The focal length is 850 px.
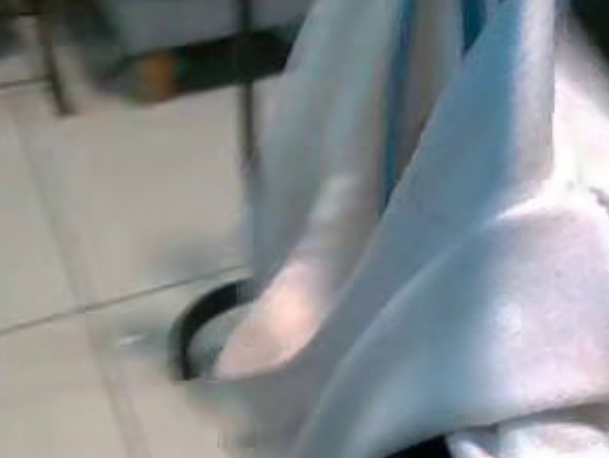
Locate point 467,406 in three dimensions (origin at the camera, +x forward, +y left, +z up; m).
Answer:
(0.071, -0.014, -0.015)

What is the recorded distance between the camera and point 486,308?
7.4 centimetres

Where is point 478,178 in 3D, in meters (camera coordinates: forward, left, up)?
(0.085, -0.018, 0.005)

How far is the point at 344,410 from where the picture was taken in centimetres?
8.6

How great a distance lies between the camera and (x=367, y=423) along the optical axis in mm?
81

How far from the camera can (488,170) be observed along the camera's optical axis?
8.4cm

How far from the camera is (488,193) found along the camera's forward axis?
0.083m

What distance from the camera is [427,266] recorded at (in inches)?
3.28

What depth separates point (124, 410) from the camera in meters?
1.079

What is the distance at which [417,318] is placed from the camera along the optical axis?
80 millimetres

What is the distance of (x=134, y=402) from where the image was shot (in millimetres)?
1086

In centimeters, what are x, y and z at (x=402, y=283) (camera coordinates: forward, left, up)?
(9.6, -1.1, -0.6)
